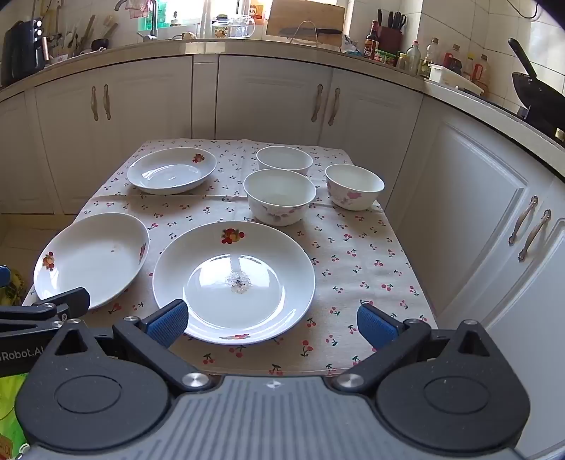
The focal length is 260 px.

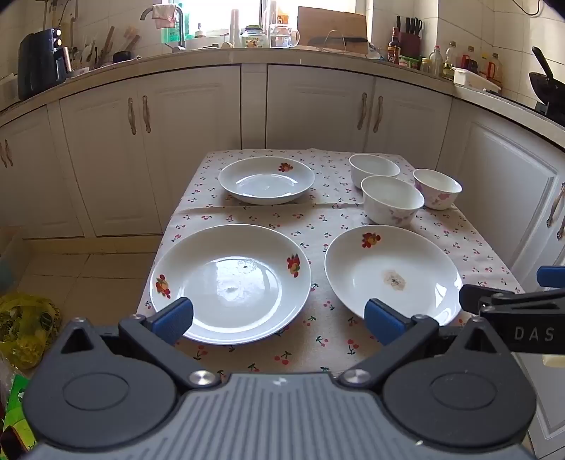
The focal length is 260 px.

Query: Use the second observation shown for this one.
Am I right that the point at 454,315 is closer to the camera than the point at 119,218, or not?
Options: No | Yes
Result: Yes
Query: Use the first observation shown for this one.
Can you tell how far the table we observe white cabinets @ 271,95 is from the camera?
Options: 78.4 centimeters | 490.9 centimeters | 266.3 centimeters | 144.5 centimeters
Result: 78.4 centimeters
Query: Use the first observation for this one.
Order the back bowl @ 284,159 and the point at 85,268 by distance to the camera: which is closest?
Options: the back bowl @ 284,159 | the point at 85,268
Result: the point at 85,268
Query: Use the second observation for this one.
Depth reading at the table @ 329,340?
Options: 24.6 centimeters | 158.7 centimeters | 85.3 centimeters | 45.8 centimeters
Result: 24.6 centimeters
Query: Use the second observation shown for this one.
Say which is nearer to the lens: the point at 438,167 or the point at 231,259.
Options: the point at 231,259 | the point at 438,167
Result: the point at 231,259
